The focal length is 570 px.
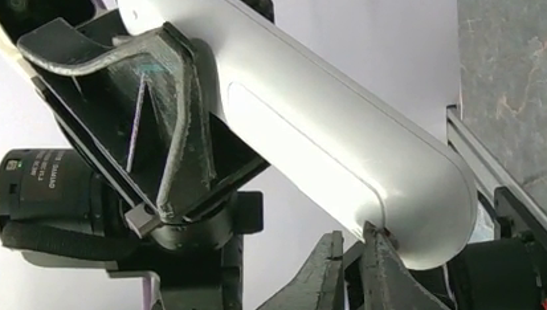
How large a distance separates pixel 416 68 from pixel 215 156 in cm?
49.6

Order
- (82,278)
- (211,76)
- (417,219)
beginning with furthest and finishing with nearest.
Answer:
(82,278)
(211,76)
(417,219)

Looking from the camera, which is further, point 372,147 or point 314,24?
point 314,24

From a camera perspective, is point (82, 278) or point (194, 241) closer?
point (194, 241)

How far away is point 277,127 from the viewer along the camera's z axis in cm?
15.7

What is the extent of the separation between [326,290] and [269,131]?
0.07 metres

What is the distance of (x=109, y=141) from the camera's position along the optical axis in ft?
0.77

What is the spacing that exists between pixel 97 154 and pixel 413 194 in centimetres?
15.7

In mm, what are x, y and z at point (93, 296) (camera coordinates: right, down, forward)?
(-233, 186, 787)

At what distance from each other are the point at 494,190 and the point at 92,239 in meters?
0.36

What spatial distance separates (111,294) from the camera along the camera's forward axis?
2.580ft

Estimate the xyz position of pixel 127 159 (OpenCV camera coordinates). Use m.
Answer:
(-0.054, 0.002, 0.228)

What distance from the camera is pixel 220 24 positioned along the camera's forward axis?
0.542 feet

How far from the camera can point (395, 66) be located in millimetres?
660

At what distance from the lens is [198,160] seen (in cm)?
20.3

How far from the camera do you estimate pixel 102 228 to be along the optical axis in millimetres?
322

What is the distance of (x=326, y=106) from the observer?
146mm

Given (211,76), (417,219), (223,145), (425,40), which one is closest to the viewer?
(417,219)

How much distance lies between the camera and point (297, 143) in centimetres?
15.3

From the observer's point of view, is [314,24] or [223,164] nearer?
[223,164]

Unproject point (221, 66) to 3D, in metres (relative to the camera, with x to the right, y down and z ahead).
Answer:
(-0.014, -0.025, 0.165)

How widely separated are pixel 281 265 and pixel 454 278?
0.38 metres

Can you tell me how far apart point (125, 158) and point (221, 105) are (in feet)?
0.23
